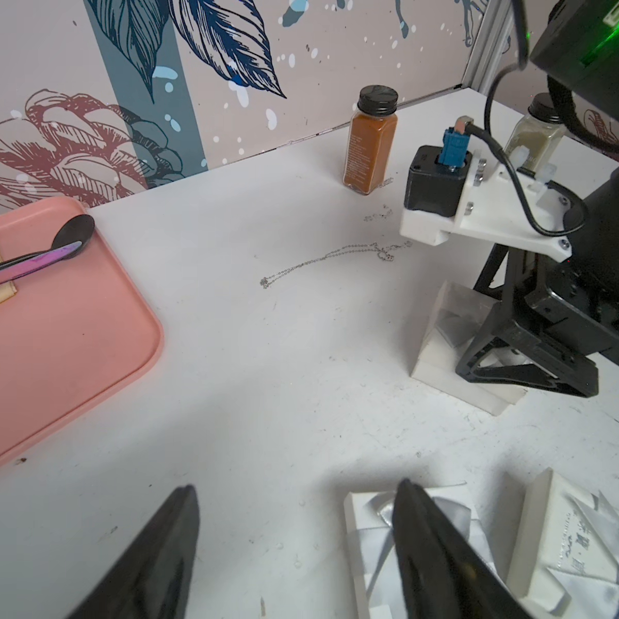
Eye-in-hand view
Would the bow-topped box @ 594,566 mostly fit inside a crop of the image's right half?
yes
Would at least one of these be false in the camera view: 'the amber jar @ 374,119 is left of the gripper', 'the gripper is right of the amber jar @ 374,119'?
yes
